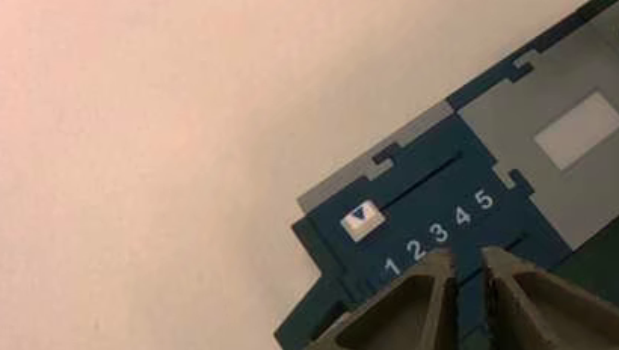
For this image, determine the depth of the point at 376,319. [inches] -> About 3.9 inches
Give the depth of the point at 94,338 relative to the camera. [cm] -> About 43.3 centimetres
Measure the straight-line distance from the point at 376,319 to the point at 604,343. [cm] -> About 3.3 centimetres
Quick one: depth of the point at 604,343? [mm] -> About 85 millimetres
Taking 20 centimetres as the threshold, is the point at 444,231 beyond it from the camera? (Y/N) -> Y
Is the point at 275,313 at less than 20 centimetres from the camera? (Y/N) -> N
